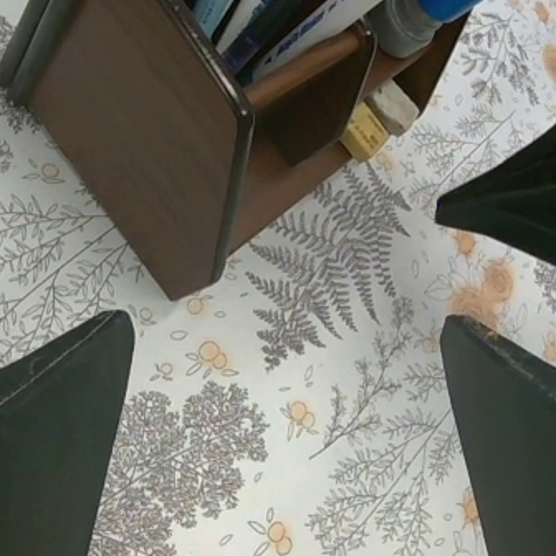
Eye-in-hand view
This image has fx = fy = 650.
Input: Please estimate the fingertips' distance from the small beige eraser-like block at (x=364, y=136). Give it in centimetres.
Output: ~21.7 centimeters
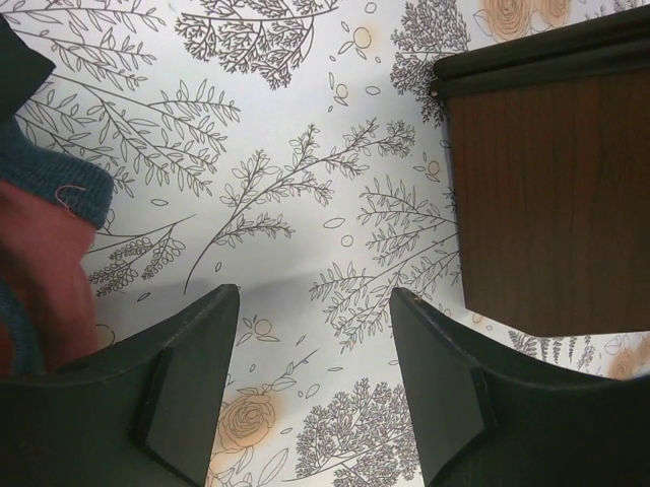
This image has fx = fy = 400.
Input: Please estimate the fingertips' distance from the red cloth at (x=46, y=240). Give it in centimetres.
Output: ~8.6 centimeters
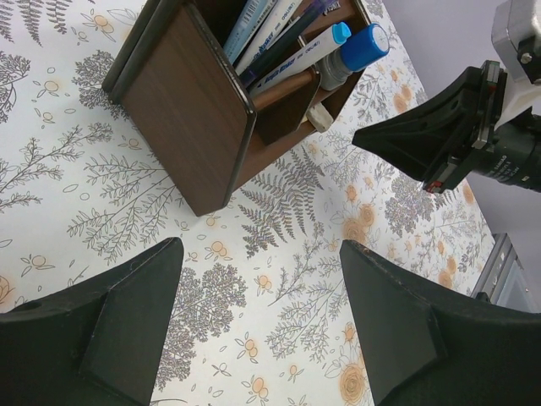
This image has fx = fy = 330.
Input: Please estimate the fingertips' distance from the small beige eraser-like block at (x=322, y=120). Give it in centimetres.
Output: ~23.2 centimeters
